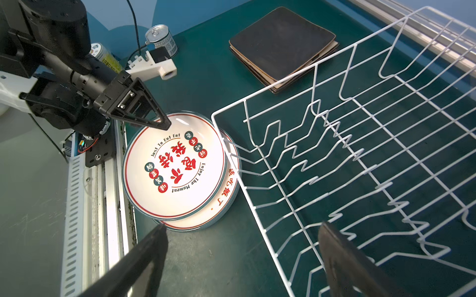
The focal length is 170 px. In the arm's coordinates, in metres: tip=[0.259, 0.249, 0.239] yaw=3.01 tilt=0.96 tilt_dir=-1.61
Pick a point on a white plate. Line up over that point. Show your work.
White plate: pixel (174, 166)
Spot straight below the gripper: (253, 230)
Error right in the image: about -0.150 m
Error up in the image: about 0.105 m
Image right, in the arm's axes = (cos(yaw), sin(yaw)) = (cos(3.01), sin(3.01)) = (-0.991, 0.131)
Image up, in the arm's axes = (-sin(yaw), cos(yaw)) = (-0.131, -0.991)
Move = error right * image right + error up * image up = -0.150 * (-0.991, 0.131) + 0.105 * (-0.131, -0.991) = (0.135, -0.124) m
New position = tip + move = (0.259, 0.249) + (0.135, -0.124) = (0.394, 0.125) m
Length of the move = sqrt(0.135^2 + (-0.124)^2) = 0.183 m
Lined up before moving (within 0.02 m)? 0.183 >= 0.02, so no
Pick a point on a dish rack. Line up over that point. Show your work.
Dish rack: pixel (361, 157)
Spot straight below the gripper: (253, 230)
Error right in the image: about 0.204 m
Error up in the image: about 0.111 m
Image right, in the arm's axes = (cos(yaw), sin(yaw)) = (cos(3.01), sin(3.01)) = (-0.991, 0.131)
Image up, in the arm's axes = (-sin(yaw), cos(yaw)) = (-0.131, -0.991)
Move = error right * image right + error up * image up = 0.204 * (-0.991, 0.131) + 0.111 * (-0.131, -0.991) = (-0.217, -0.083) m
New position = tip + move = (0.259, 0.249) + (-0.217, -0.083) = (0.042, 0.166) m
Length of the move = sqrt((-0.217)^2 + (-0.083)^2) = 0.232 m
Lined up before moving (within 0.02 m)? 0.232 >= 0.02, so no
